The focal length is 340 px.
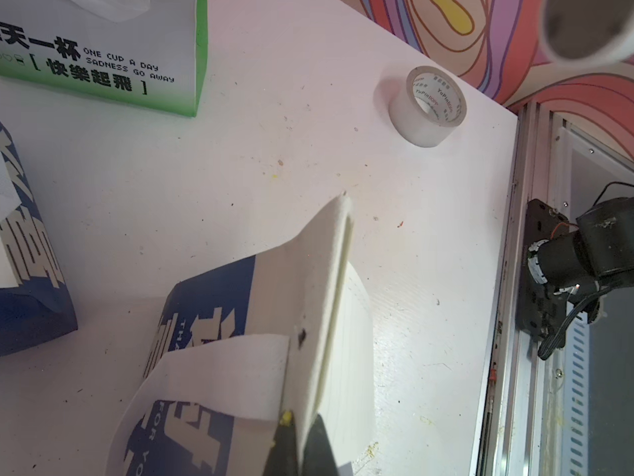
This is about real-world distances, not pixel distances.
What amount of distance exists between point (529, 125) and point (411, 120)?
0.884ft

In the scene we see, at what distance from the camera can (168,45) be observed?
30.5 cm

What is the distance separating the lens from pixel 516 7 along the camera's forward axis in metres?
0.53

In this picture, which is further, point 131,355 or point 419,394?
point 419,394

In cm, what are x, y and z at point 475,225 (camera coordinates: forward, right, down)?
(49.0, 22.1, -1.6)

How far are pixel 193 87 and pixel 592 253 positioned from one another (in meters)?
0.48

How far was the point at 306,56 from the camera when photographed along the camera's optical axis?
1.588ft

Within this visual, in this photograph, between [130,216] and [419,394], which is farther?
[419,394]

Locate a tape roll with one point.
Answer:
[429, 104]

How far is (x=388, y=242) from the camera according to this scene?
0.43 m

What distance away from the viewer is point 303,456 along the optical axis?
7.6cm

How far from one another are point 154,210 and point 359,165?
0.849 ft

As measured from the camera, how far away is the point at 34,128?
0.33m

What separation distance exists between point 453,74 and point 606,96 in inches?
9.81

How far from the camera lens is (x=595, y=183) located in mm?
616

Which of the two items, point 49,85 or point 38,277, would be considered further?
point 49,85

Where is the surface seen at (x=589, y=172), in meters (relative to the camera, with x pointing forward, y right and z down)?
(0.621, 0.472, -0.107)

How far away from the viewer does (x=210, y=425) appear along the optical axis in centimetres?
11.2
